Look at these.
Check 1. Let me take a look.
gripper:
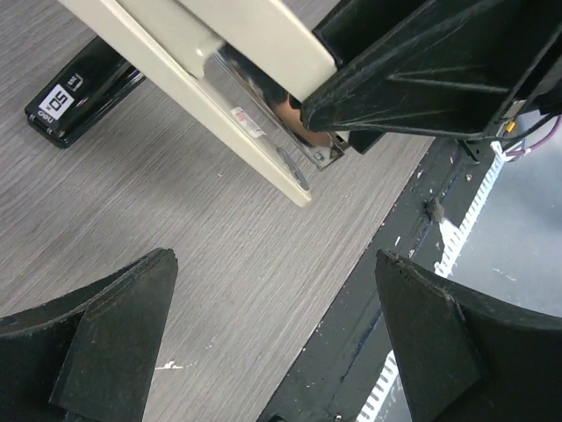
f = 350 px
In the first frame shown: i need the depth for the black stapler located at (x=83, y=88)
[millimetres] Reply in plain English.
From where the picture was taken, the black stapler located at (x=83, y=88) is about 230 mm away.

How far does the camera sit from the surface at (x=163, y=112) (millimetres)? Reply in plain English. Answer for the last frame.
Measured from the camera, the surface at (x=163, y=112) is 294 mm away.

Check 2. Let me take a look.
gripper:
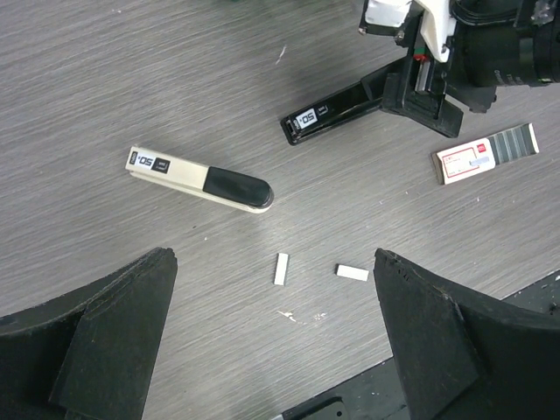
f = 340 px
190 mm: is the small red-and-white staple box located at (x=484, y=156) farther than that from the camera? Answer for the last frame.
yes

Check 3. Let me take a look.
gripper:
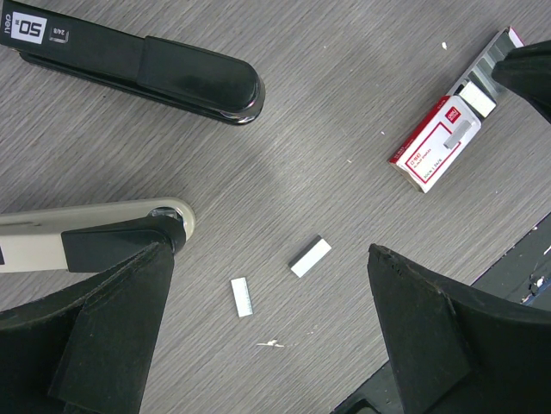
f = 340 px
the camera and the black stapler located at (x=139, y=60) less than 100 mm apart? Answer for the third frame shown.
no

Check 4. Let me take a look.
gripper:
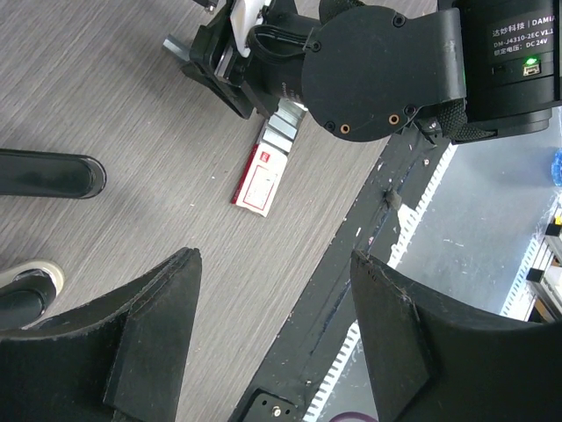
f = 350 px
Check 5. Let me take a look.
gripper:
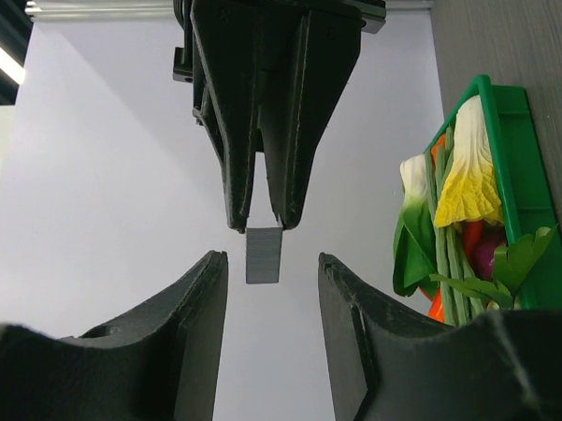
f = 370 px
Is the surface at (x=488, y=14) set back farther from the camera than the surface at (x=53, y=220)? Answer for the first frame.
no

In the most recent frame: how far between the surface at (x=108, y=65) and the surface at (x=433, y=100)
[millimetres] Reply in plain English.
The Euclidean distance from the surface at (x=108, y=65) to the surface at (x=433, y=100) measures 720 mm.

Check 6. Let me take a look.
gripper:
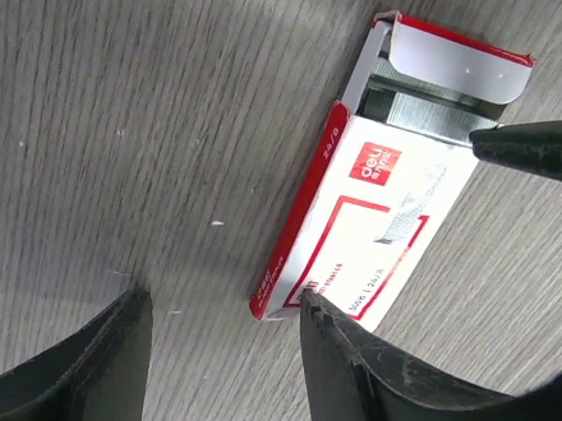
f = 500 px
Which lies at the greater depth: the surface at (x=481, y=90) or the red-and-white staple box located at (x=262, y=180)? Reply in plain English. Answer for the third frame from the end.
As for the surface at (x=481, y=90) and the red-and-white staple box located at (x=262, y=180), the farther away is the red-and-white staple box located at (x=262, y=180).

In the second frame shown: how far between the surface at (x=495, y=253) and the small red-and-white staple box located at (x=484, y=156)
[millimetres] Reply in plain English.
Between the surface at (x=495, y=253) and the small red-and-white staple box located at (x=484, y=156), the distance is 122 mm.

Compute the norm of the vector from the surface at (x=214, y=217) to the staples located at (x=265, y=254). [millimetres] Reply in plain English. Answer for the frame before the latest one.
Between the surface at (x=214, y=217) and the staples located at (x=265, y=254), the distance is 598 mm.

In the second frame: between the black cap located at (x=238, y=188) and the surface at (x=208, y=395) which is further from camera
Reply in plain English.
Of the black cap located at (x=238, y=188) and the surface at (x=208, y=395), the one sitting further away is the surface at (x=208, y=395).

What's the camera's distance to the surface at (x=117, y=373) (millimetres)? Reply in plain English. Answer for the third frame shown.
The surface at (x=117, y=373) appears at a camera distance of 97 mm.

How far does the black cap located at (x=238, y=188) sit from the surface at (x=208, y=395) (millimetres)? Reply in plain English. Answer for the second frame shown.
Taking depth into account, the surface at (x=208, y=395) and the black cap located at (x=238, y=188) are 233 mm apart.

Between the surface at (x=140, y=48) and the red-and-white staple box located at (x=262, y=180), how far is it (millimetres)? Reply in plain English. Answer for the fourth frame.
The estimated distance from the surface at (x=140, y=48) to the red-and-white staple box located at (x=262, y=180) is 164 mm.

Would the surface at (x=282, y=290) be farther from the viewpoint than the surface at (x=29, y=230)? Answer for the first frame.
yes

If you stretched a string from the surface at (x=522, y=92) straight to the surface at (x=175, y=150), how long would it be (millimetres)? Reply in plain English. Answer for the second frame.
The estimated distance from the surface at (x=175, y=150) to the surface at (x=522, y=92) is 431 mm.

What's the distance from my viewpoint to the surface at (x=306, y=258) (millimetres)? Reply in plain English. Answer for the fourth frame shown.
The surface at (x=306, y=258) lies at roughly 420 mm from the camera.

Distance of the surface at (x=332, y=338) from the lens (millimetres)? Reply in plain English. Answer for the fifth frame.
The distance between the lens and the surface at (x=332, y=338) is 112 mm.

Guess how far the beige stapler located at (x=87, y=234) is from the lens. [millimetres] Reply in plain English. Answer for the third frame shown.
The estimated depth of the beige stapler located at (x=87, y=234) from the camera is 190 mm.

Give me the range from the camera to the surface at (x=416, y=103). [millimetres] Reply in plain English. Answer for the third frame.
Along the camera's viewing axis, the surface at (x=416, y=103) is 266 mm out.

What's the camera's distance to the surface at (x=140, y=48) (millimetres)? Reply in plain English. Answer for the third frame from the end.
Measured from the camera, the surface at (x=140, y=48) is 301 mm away.

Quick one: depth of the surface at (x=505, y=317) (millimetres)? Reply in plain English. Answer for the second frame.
The camera sees the surface at (x=505, y=317) at a depth of 72 mm.

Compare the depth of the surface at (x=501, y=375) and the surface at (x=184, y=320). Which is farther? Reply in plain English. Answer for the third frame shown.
Depth comparison of the surface at (x=501, y=375) and the surface at (x=184, y=320): the farther is the surface at (x=184, y=320).

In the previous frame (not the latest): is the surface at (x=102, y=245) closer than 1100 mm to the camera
yes

